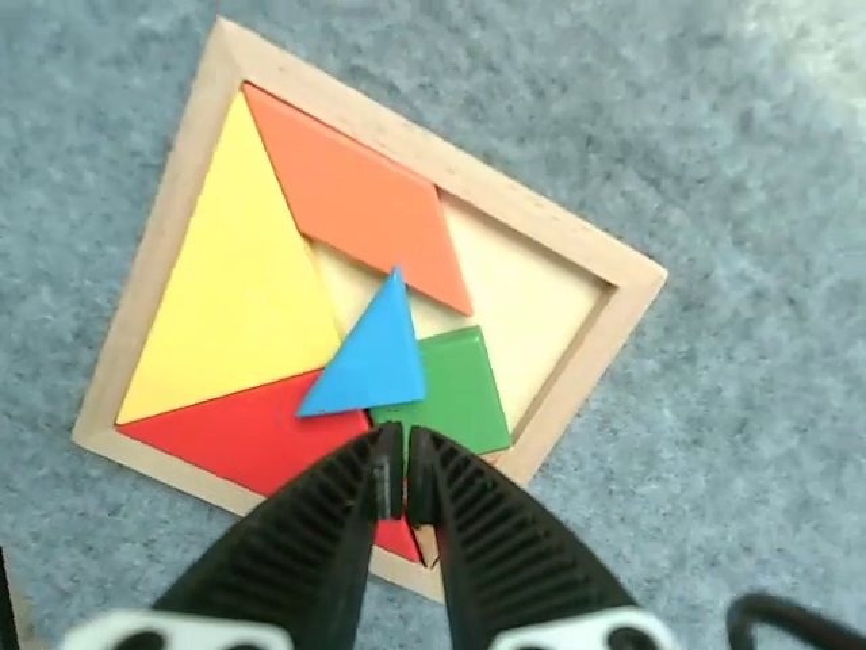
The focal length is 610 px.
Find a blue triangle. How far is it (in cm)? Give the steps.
Pixel: (374, 371)
Edge pixels: (344, 340), (424, 395)
Size in the image = sqrt((424 - 344)**2 + (395 - 340)**2) = 97 px
Actual size ~ 2.5 cm
Distance = focal length * actual size / size in the image = 610 * 2.5 / 97 = 15.7 cm
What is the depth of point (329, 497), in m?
0.103
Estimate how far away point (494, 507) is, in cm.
10.2
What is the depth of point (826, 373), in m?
0.173
